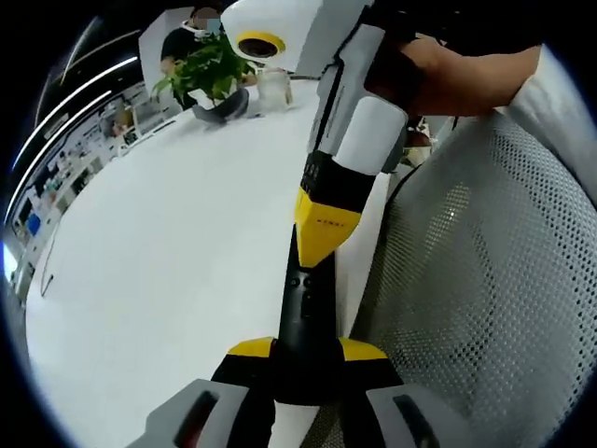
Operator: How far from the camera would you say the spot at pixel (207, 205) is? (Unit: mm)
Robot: about 228mm
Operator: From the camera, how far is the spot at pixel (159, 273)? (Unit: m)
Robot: about 0.17m
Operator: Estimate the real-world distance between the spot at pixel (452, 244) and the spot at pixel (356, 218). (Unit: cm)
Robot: about 9cm
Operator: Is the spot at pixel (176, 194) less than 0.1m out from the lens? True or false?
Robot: false
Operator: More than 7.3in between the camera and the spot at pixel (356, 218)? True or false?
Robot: false
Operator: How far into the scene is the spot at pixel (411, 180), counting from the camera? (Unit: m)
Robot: about 0.19m
